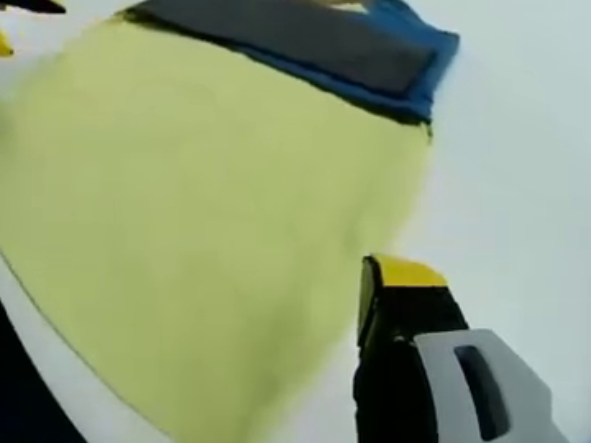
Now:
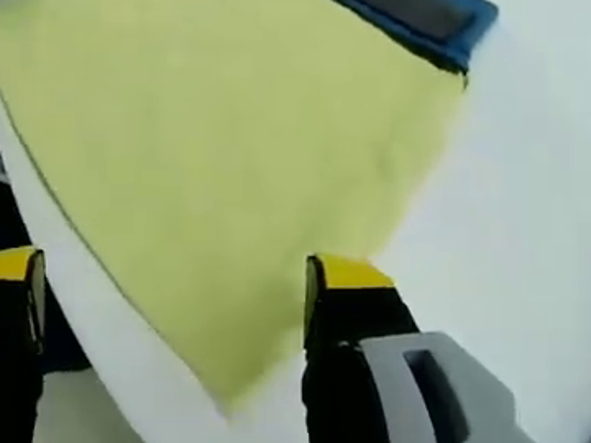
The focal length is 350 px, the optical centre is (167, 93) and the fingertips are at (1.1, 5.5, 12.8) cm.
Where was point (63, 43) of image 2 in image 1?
[31, 162]
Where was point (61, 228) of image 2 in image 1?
[52, 339]
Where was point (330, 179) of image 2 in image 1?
[297, 264]
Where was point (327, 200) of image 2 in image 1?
[298, 283]
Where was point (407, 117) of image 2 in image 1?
[370, 187]
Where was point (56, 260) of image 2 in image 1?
[48, 364]
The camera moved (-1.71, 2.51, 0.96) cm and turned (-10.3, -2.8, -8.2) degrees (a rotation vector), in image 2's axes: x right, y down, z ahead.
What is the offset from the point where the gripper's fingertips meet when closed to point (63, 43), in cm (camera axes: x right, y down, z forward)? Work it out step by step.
In image 1: (31, 162)
Lens distortion: too large to triangulate
Depth ≈ 24.6 cm
Right of the camera ≈ -7.7 cm
Down from the camera ≈ -3.6 cm
From the fingertips = (right, down, depth) - fingertips = (-7.7, -3.6, 24.6) - (1.1, 5.5, 12.8) = (-8.8, -9.1, 11.8) cm
Between the fingers? no
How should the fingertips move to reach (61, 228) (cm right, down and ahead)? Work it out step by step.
In image 1: (52, 339)
Lens distortion: too large to triangulate
Depth ≈ 15.9 cm
Right of the camera ≈ -5.3 cm
Down from the camera ≈ 6.8 cm
From the fingertips = (right, down, depth) - fingertips = (-5.3, 6.8, 15.9) - (1.1, 5.5, 12.8) = (-6.4, 1.3, 3.1) cm
Between the fingers? no
